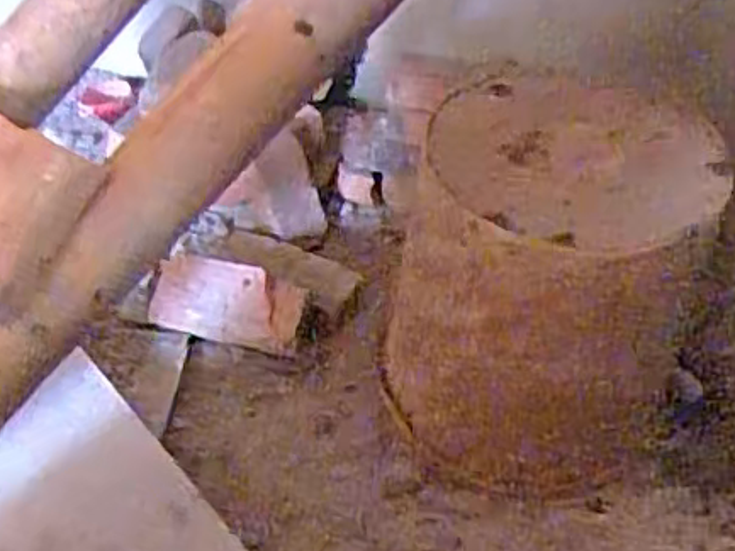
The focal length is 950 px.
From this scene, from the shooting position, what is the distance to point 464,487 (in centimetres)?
103.2

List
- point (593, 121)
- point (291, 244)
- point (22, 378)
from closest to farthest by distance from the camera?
point (22, 378) < point (593, 121) < point (291, 244)

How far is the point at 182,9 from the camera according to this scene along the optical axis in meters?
1.453

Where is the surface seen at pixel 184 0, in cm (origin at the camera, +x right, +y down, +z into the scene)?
(-28.0, -42.1, 144.4)

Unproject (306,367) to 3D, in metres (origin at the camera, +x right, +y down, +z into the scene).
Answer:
(-0.072, 0.107, 1.117)

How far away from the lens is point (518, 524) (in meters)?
0.988

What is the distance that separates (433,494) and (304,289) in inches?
13.75

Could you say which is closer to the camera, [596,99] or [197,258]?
[596,99]

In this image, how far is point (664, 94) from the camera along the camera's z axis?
844 millimetres

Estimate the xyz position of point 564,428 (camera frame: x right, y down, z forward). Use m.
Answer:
(0.219, 0.170, 1.081)

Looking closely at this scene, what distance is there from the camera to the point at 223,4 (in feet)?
4.542

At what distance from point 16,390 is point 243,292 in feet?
1.992

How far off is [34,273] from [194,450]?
23.81 inches

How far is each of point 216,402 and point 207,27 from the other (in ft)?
1.971

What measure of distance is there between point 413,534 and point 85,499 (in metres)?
0.334

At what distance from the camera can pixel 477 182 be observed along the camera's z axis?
1229mm

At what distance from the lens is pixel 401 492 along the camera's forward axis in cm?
103.1

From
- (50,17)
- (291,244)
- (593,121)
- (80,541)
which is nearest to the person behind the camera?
(80,541)

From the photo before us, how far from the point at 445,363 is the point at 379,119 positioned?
0.417 meters

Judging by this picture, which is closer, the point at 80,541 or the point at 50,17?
the point at 80,541

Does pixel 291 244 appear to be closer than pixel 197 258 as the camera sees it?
No

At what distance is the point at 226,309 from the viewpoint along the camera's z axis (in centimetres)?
113.5

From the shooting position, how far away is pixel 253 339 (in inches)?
44.28
